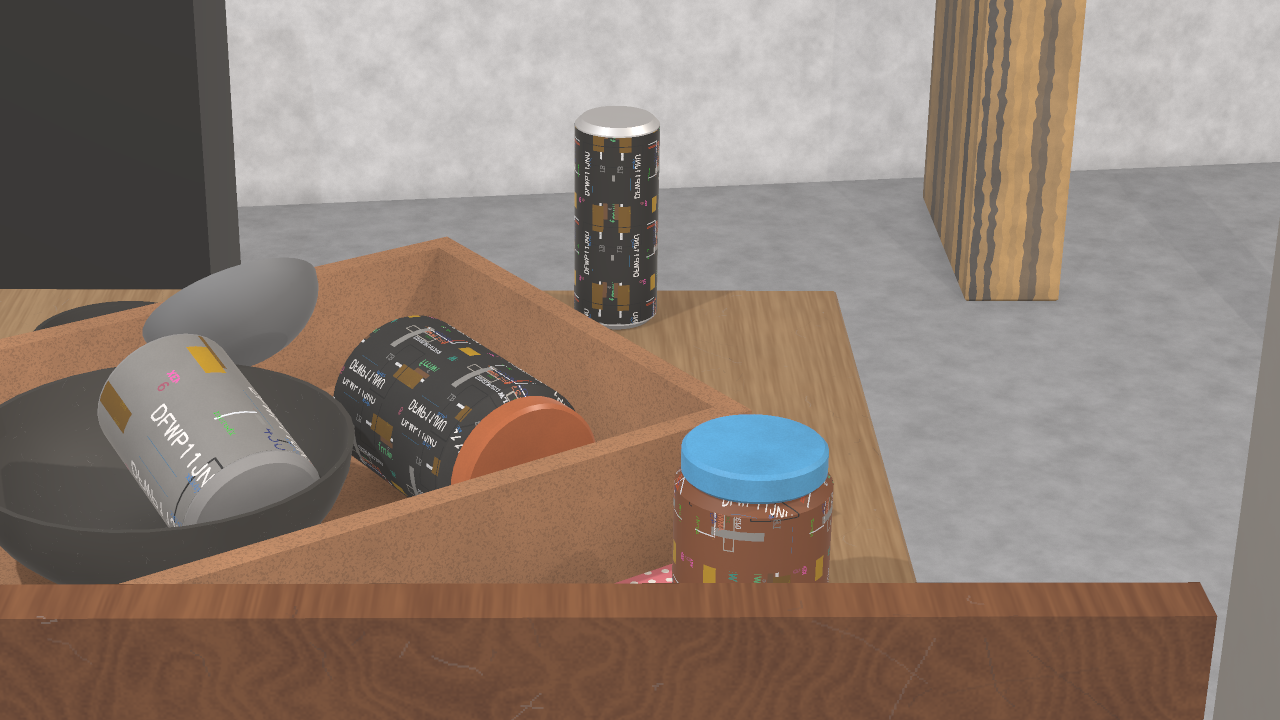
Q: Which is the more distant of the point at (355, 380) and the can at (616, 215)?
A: the can at (616, 215)
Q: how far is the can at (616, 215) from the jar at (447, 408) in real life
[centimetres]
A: roughly 30.3 cm
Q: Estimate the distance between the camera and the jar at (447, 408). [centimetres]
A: roughly 116.9 cm
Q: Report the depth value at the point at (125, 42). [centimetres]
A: roughly 316.3 cm
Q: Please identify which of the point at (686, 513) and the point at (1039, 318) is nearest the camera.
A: the point at (686, 513)
